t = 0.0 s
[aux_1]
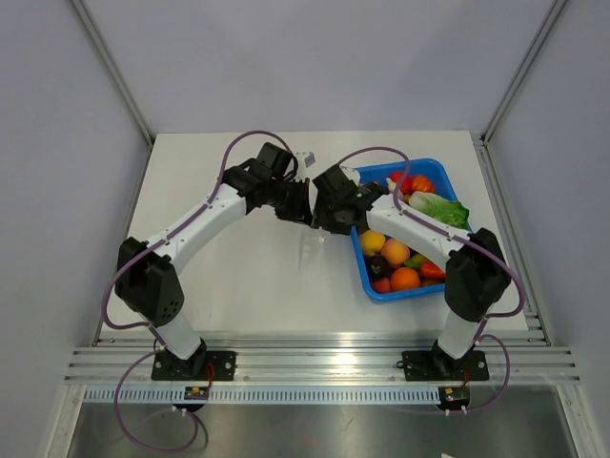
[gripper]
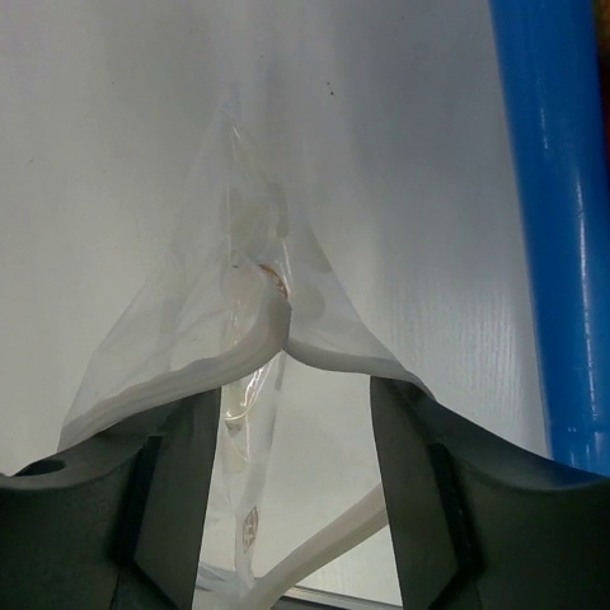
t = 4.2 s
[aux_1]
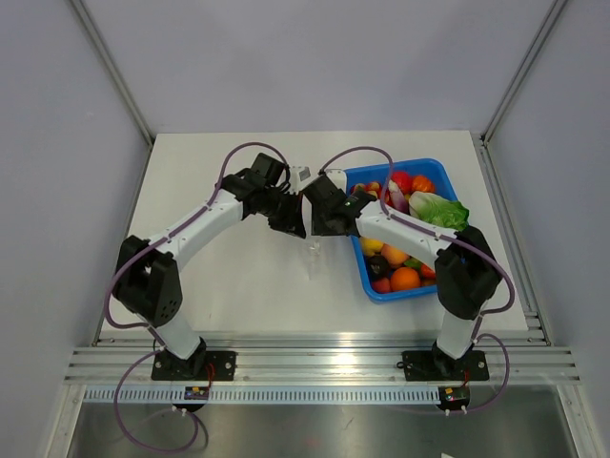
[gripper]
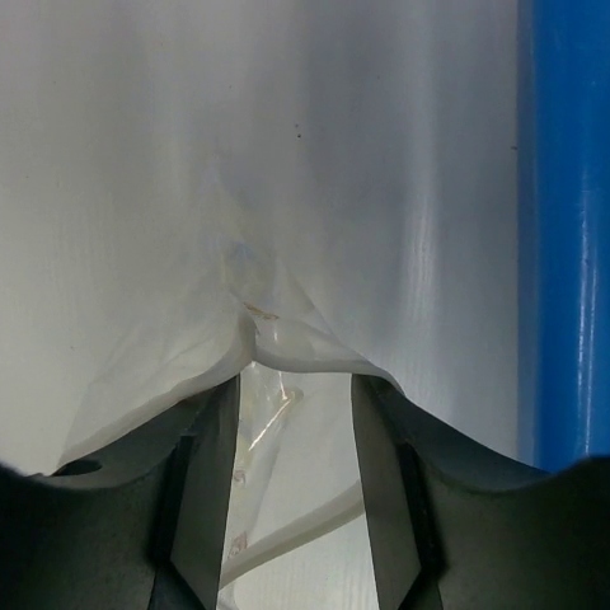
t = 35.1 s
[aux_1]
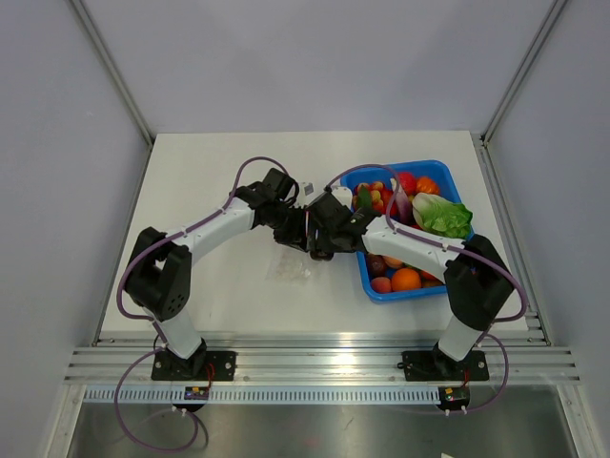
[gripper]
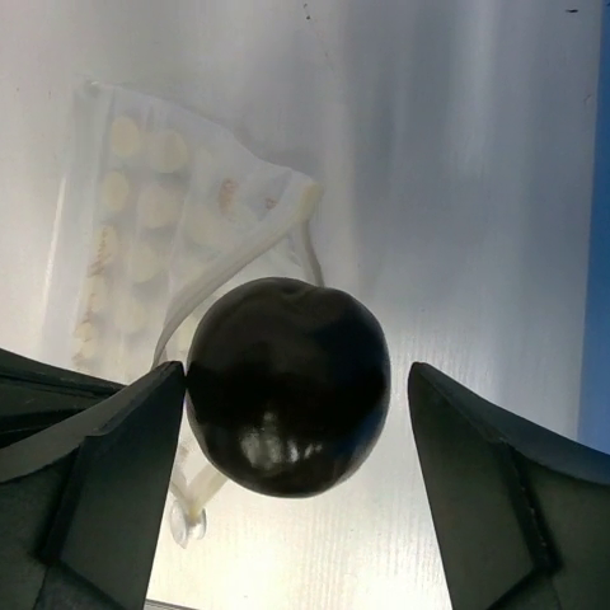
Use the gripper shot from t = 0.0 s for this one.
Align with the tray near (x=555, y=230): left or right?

right

